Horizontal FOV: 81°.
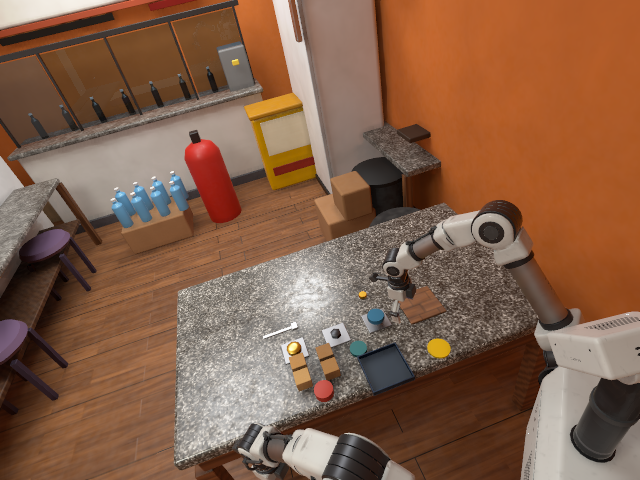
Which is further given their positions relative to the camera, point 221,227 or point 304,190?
point 304,190

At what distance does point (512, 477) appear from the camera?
1.69 metres

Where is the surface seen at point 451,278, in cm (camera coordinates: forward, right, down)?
(167.2, 59.2, 17.3)

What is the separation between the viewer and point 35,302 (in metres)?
2.75

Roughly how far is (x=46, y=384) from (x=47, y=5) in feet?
10.86

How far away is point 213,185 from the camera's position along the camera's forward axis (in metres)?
3.57

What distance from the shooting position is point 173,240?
12.084 feet

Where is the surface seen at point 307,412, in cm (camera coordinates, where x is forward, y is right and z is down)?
(131.0, -4.4, 60.8)

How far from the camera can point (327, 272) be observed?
6.065 feet

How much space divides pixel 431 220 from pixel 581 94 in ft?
2.76

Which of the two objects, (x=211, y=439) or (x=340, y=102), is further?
(x=340, y=102)

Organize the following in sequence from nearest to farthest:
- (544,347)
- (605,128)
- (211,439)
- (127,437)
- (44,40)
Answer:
(544,347)
(211,439)
(605,128)
(127,437)
(44,40)

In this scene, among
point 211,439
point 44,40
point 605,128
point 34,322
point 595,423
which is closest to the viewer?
point 595,423

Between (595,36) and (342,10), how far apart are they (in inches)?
75.04

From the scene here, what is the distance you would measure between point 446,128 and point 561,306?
1.91 metres

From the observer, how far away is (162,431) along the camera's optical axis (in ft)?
7.10

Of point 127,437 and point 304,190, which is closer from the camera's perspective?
point 127,437

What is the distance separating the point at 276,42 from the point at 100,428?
3.97 meters

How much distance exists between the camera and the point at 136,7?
3.66 metres

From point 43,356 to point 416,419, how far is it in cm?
273.4

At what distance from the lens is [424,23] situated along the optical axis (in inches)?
93.22

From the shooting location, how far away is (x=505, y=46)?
1784mm

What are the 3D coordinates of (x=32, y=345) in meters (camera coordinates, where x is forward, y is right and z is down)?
(2.921, -2.261, 0.830)
